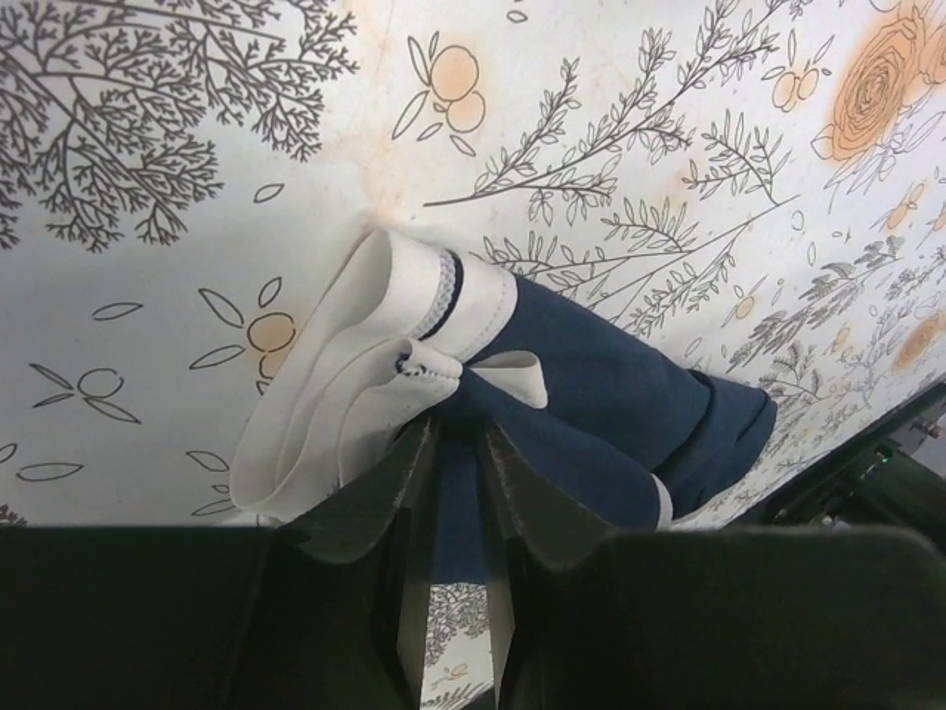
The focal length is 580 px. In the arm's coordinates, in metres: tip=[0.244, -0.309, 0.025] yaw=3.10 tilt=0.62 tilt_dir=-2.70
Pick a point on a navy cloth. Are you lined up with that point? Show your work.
Navy cloth: pixel (628, 414)
Where the gripper would land if lowered vertically: (456, 430)
Offset right in the image ~ 0.061 m
Offset up in the image ~ -0.018 m, ignoring height (the point only appears above the landing spot because of the viewpoint)
Image right, in the arm's axes = (cos(yaw), sin(yaw)) = (cos(3.10), sin(3.10)) = (-0.999, 0.042)
Image up, in the arm's axes = (-sin(yaw), cos(yaw)) = (-0.042, -0.999)
Move = offset right * image right + offset up * image up = 0.061 * (-0.999, 0.042) + (-0.018) * (-0.042, -0.999) = (-0.060, 0.021) m
Goal = tip + move = (0.244, -0.309) + (-0.060, 0.021) = (0.184, -0.288) m
Distance to move = sqrt((-0.060)**2 + 0.021**2) = 0.064 m
Lined up (within 0.02 m)? 0.064 >= 0.02, so no
